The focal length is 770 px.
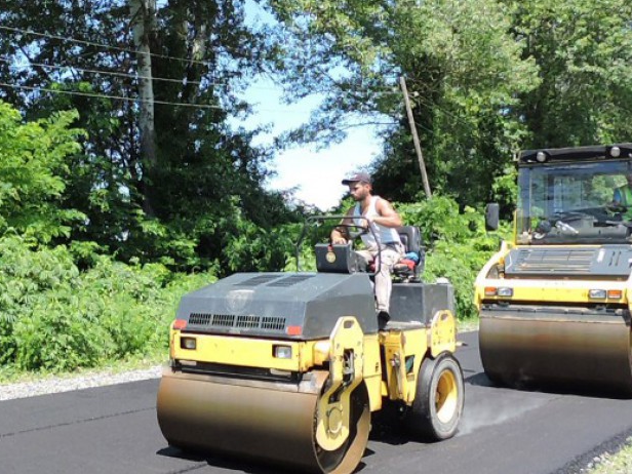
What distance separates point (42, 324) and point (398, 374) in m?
5.40

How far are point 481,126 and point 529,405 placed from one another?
22.7 m

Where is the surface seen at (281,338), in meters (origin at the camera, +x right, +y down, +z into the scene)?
(-0.22, 0.65, 4.95)

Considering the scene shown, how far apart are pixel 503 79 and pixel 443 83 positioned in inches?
74.8

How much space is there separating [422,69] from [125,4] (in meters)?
11.1

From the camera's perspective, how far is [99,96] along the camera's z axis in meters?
17.4

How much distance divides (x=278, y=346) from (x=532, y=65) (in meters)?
23.1

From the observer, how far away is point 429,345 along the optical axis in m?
6.38

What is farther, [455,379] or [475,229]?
[475,229]

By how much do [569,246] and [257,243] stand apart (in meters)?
9.89

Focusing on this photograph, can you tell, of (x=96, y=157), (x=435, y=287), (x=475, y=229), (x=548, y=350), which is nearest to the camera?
(x=435, y=287)

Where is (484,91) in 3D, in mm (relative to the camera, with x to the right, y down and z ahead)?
(5555, -4810, 25849)

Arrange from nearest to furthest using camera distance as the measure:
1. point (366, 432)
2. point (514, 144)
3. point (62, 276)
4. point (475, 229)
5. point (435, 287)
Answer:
1. point (366, 432)
2. point (435, 287)
3. point (62, 276)
4. point (475, 229)
5. point (514, 144)

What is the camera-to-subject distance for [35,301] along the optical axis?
10042 millimetres

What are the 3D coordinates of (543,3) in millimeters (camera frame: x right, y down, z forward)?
(7960, -8218, 27544)

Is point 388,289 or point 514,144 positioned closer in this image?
point 388,289

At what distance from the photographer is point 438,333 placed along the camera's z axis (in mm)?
6541

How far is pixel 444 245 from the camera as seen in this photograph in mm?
19634

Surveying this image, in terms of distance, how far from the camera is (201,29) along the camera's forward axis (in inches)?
769

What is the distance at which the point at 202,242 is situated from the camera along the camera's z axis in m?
18.4

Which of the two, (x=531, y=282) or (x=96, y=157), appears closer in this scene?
(x=531, y=282)

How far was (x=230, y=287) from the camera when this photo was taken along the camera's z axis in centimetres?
548

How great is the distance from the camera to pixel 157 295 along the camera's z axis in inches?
495
